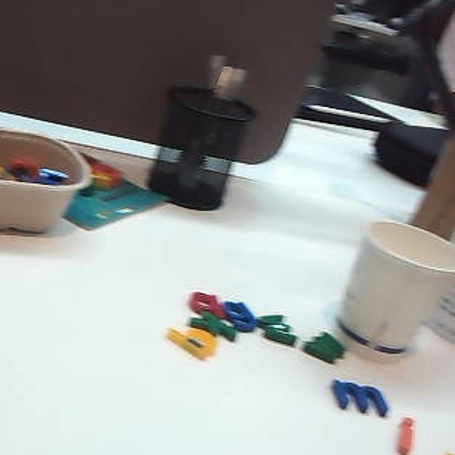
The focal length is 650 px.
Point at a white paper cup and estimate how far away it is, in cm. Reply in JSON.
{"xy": [406, 265], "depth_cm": 43.4}
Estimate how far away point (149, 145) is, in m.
0.770
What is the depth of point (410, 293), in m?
0.445
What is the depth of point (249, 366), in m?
0.432
